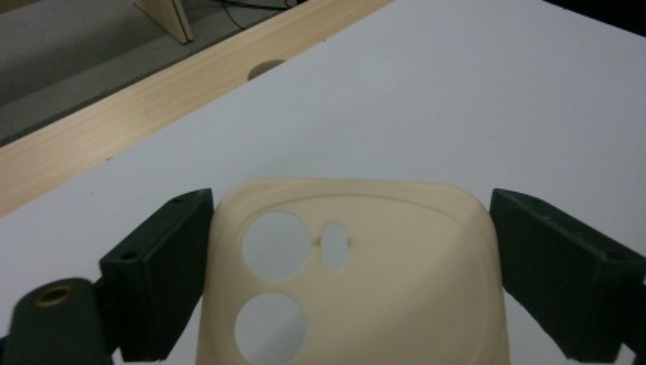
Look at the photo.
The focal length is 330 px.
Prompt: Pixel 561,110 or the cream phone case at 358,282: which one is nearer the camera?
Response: cream phone case at 358,282

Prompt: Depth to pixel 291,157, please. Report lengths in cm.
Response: 23.7

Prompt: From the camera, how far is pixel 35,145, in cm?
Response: 27.3

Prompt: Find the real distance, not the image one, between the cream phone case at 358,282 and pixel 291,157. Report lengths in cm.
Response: 15.9

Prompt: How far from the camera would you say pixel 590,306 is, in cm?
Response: 6.3

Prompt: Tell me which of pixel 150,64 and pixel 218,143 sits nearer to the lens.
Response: pixel 218,143

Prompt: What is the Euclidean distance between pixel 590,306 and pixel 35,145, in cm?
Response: 36.2

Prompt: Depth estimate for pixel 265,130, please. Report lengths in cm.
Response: 24.9

